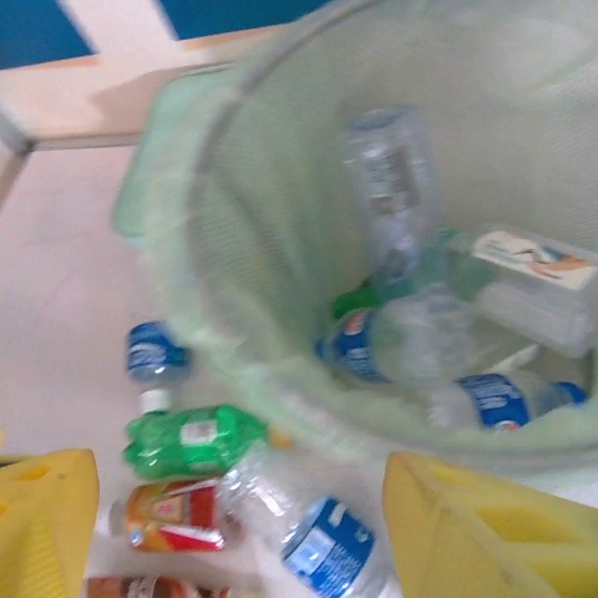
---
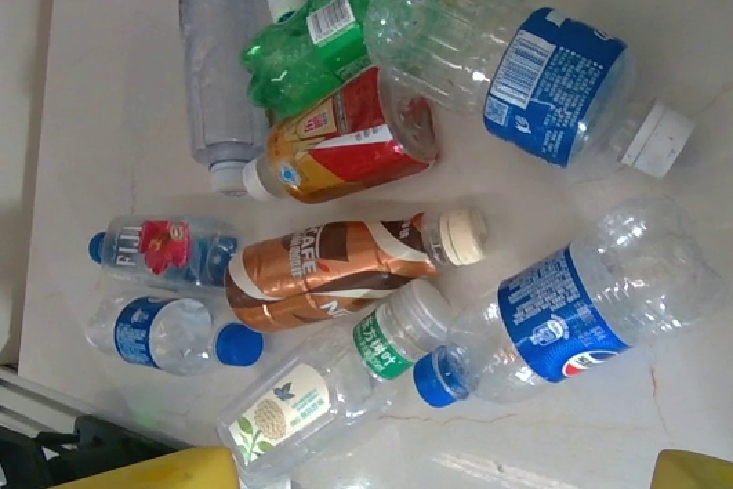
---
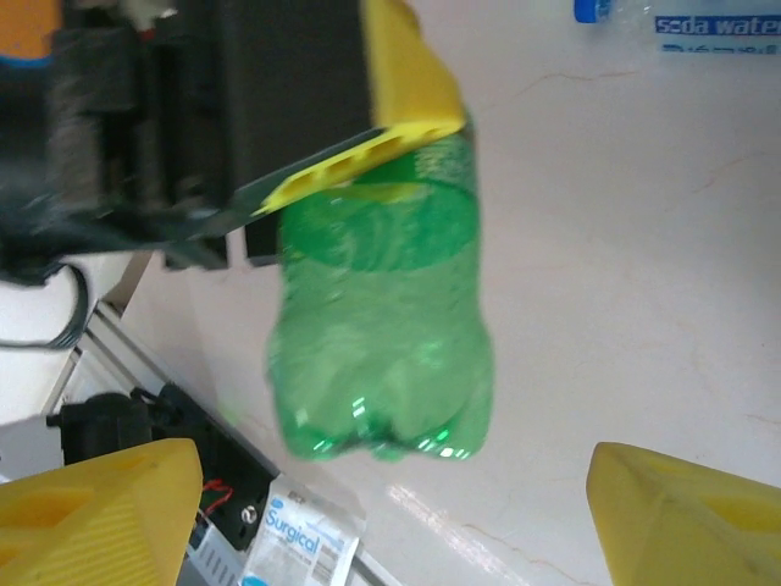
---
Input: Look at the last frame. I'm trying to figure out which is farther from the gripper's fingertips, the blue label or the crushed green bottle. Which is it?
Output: The blue label
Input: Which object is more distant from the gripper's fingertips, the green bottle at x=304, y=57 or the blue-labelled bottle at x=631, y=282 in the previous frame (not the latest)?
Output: The green bottle
